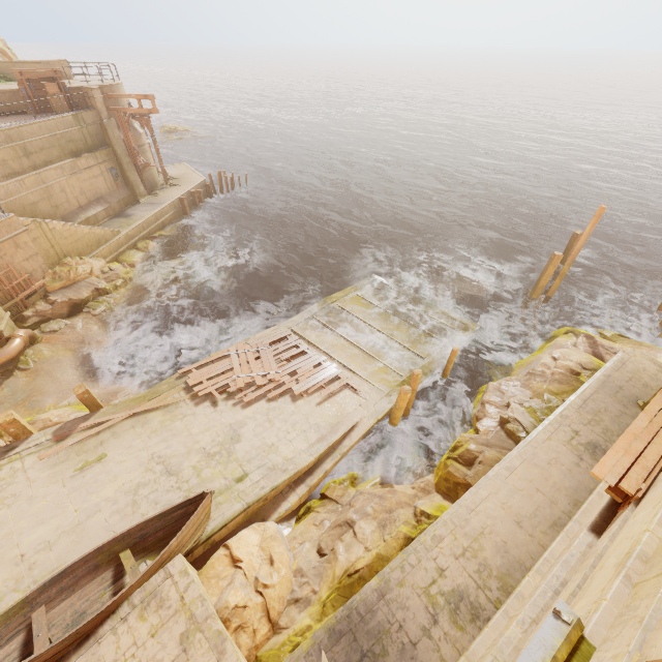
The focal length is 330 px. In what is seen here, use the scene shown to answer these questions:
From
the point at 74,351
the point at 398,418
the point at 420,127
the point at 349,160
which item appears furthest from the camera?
the point at 420,127

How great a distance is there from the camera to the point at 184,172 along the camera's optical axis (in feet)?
101

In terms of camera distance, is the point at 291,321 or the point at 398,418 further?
the point at 291,321

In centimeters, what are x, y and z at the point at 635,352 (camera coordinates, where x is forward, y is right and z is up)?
(1141, 1050, -73)

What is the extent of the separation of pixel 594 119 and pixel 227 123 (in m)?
74.1

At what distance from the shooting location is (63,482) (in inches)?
353

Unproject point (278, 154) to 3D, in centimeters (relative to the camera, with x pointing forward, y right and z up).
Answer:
(4516, -713, 2406)

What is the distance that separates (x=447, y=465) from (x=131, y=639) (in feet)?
27.8

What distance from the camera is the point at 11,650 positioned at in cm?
620

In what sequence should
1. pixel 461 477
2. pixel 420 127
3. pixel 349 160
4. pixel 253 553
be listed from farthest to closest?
1. pixel 420 127
2. pixel 349 160
3. pixel 461 477
4. pixel 253 553

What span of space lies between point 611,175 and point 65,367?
55.4m

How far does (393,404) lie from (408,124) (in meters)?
65.7

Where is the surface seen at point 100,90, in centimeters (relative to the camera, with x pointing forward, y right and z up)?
(2170, -1509, 1577)

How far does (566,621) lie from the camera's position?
346 cm

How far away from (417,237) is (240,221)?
49.0 feet

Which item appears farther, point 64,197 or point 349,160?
point 349,160

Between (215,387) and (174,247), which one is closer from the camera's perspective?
(215,387)

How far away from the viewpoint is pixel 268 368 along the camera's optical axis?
1341cm

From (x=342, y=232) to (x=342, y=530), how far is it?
22730mm

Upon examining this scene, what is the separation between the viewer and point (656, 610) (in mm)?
2984

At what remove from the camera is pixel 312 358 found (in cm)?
1444

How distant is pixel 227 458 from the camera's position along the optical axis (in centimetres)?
1015

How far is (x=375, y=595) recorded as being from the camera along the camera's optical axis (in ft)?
20.8
